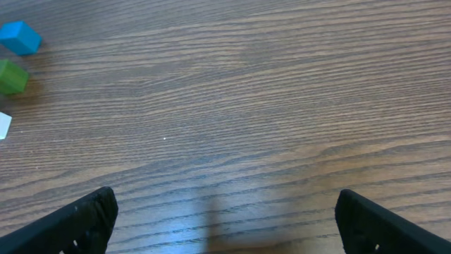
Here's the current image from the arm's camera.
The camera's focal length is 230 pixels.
quick one: in the image, would the blue cube at (20, 37) go down or up to get to the green cube at (10, 76)?

down

Keeping the green cube at (10, 76) still, would the gripper need to go left to be in line with it? Reply YES or NO.

YES

Name the horizontal direction in the image that the blue cube at (20, 37) should be moved to align with the gripper.

right

